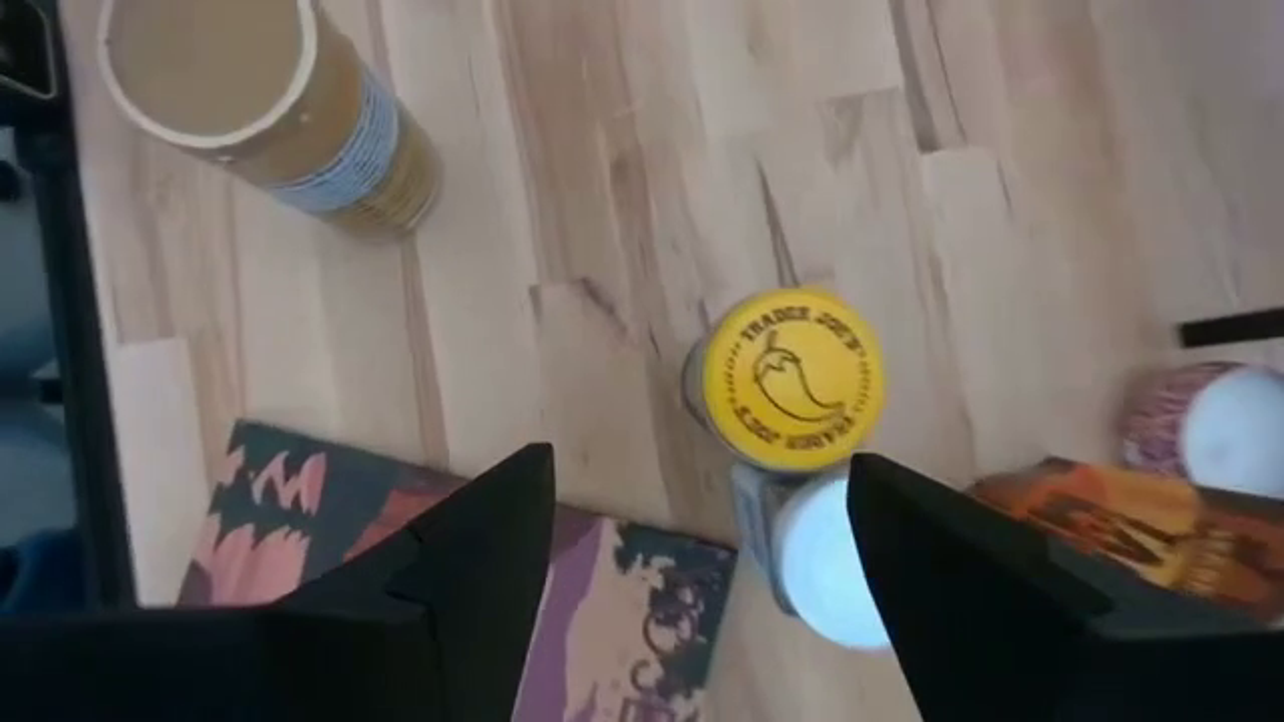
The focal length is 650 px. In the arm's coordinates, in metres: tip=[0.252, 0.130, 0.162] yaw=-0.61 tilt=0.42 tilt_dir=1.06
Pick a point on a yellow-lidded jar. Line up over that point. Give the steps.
Yellow-lidded jar: at (783, 374)
Where the gripper would land: (687, 430)
Offset right in the picture ~ 0.023 m
Offset up in the picture ~ 0.020 m
Picture right, in the arm's axes = (cos(yaw), sin(yaw)) = (cos(-0.61), sin(-0.61)) = (0.820, -0.573)
Picture up, in the arm's axes = (-sin(yaw), cos(yaw)) = (0.573, 0.820)
Move = offset right * picture right + offset up * picture up = 0.023 * (0.820, -0.573) + 0.020 * (0.573, 0.820) = (0.030, 0.003) m
Goal = tip + move = (0.252, 0.130) + (0.030, 0.003) = (0.282, 0.133) m
Distance to move = sqrt(0.030**2 + 0.003**2) = 0.030 m
Lined up to begin with (within 0.02 m)? 0.030 >= 0.02, so no
